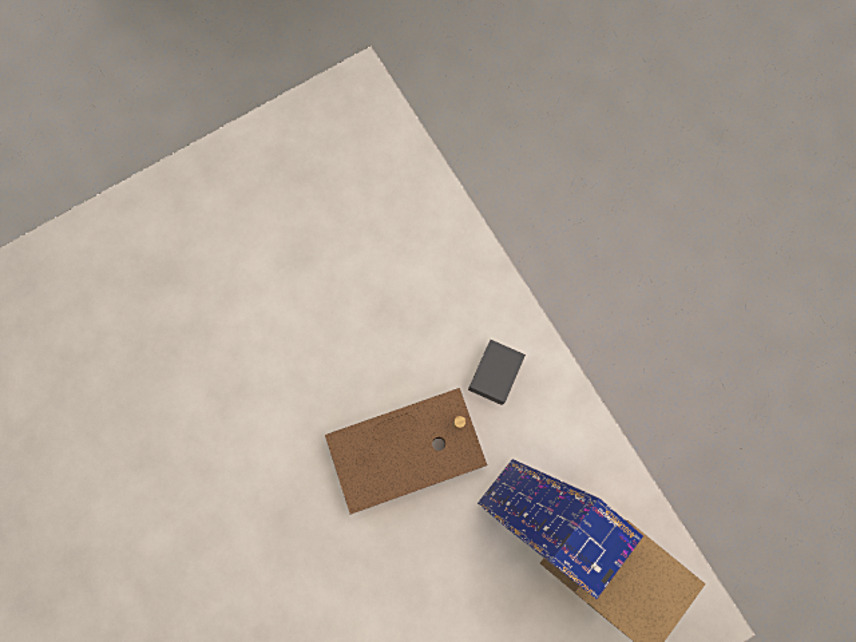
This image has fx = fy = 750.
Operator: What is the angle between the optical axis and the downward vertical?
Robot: around 11°
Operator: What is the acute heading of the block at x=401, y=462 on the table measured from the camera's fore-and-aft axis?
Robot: around 69°
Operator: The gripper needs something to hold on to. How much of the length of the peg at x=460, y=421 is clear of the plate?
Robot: around 4.0 centimeters
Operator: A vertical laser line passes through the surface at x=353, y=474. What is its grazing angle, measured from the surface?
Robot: around 89°
